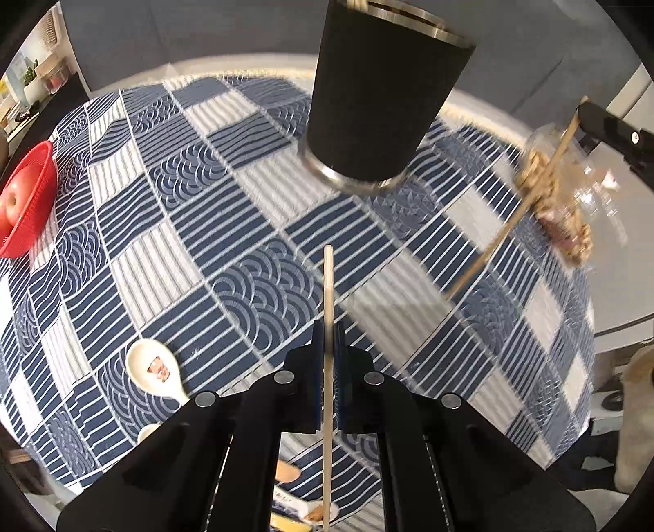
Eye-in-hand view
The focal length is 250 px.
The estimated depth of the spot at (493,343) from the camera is 0.20 metres.
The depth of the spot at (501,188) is 0.28 metres.
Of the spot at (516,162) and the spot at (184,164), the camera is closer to the spot at (184,164).
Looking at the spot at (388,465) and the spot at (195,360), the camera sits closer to the spot at (388,465).
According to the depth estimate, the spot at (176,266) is 0.18 metres from the camera.
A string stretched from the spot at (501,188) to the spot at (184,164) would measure 0.39 metres.
